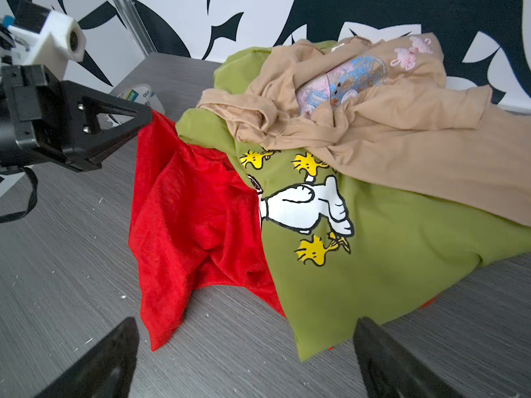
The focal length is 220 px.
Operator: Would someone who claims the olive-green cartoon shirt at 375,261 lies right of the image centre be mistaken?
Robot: No.
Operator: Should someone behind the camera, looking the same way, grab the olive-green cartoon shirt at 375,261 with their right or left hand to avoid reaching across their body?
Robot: Right.
